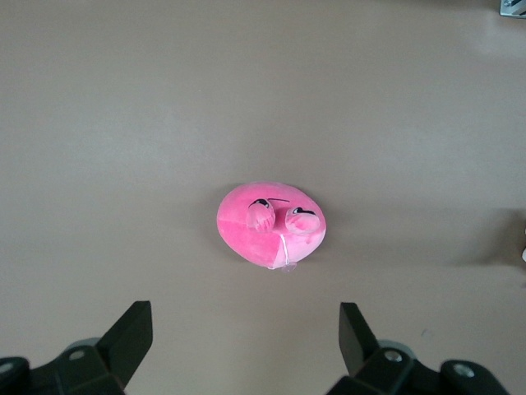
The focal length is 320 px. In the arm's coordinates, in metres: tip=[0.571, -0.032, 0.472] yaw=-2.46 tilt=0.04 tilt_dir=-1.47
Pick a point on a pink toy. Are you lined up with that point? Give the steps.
Pink toy: at (271, 225)
Where the gripper would land: (254, 231)
Error right in the image ≈ 0.025 m
Error up in the image ≈ 0.010 m
Image right, in the arm's axes = (cos(yaw), sin(yaw)) = (cos(-2.46), sin(-2.46)) = (-0.777, -0.630)
Image up, in the arm's axes = (-sin(yaw), cos(yaw)) = (0.630, -0.777)
Move = error right · image right + error up · image up = 0.025 · (-0.777, -0.630) + 0.010 · (0.630, -0.777) = (-0.013, -0.024) m
Target = tip + move = (0.571, -0.032) + (-0.013, -0.024) = (0.558, -0.056) m
Length of the move = √((-0.013)² + (-0.024)²) = 0.027 m
Lined up (within 0.02 m)? 0.027 ≥ 0.02, so no
